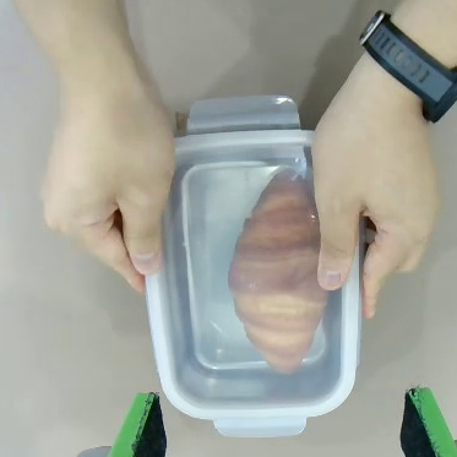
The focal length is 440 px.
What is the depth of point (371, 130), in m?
0.198
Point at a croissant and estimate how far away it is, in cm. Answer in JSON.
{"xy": [279, 271], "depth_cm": 28.2}
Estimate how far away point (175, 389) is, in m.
0.293
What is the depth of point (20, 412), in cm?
37.7
